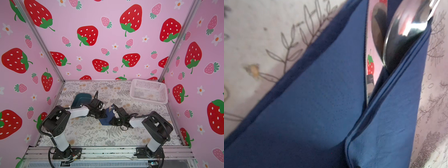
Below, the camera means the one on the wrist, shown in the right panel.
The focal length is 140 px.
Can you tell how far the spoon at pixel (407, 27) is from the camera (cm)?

8.0 cm, roughly.

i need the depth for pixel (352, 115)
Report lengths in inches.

Pixel (352, 115) sits about 3.2 in away.

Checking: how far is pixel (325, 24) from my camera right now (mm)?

I'd say 69 mm.

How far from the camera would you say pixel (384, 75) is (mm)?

Its depth is about 89 mm.

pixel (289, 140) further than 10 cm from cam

No

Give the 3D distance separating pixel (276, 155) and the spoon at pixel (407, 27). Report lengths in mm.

Somewhere around 96 mm.

